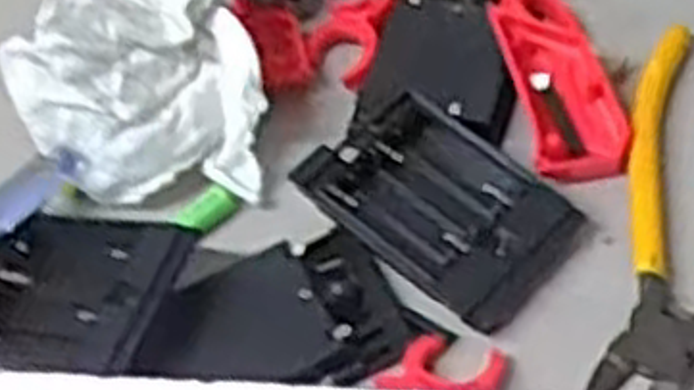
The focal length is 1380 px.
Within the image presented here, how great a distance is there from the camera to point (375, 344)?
423mm

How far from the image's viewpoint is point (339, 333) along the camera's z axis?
41.9cm

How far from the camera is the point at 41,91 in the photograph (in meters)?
0.464

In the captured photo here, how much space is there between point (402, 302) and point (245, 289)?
0.049 meters

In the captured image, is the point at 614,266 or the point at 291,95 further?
the point at 291,95

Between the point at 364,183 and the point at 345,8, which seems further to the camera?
the point at 345,8

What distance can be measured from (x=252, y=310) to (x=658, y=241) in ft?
0.420

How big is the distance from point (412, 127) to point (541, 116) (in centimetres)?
4.3

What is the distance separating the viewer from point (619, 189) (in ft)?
1.470

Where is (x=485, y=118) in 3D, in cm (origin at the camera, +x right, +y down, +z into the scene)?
(4.6, -2.6, 46.1)

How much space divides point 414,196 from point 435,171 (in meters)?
0.011

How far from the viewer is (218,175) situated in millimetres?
471

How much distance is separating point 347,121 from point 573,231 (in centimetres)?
9.2

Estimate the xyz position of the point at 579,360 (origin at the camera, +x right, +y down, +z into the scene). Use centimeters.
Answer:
(7.0, 5.0, 41.5)

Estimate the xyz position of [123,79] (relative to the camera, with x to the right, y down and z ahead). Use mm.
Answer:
(-73, -38, 463)

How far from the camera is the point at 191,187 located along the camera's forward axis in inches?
18.59

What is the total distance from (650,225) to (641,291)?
0.89 inches

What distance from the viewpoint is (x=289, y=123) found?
1.592 ft

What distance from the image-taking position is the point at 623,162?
45.1 cm

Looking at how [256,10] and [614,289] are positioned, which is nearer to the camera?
[614,289]

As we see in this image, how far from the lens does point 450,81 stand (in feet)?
1.540
